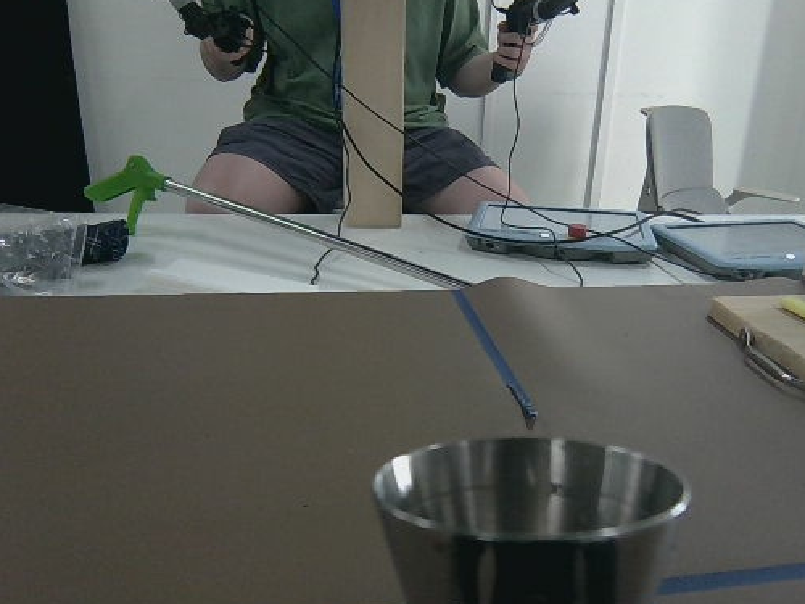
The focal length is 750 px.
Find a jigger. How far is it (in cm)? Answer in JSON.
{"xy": [548, 566], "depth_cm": 16.0}
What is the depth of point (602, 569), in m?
0.16
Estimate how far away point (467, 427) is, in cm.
46.1
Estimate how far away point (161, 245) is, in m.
1.12
